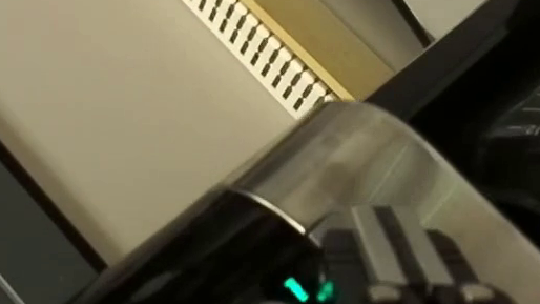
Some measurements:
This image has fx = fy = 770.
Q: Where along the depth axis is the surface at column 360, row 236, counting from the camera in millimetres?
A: around 156 millimeters
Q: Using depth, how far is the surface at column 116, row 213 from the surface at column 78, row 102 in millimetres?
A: around 98 millimeters
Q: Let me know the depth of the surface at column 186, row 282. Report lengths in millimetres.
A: around 185 millimeters
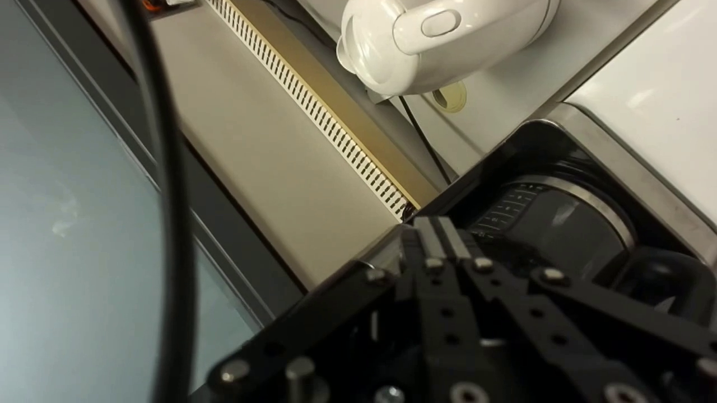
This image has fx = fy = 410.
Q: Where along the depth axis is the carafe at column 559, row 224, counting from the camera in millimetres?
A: around 337 millimeters
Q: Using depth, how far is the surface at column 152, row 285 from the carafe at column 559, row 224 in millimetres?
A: around 637 millimeters
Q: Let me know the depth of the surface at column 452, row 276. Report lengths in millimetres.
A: around 123 millimeters
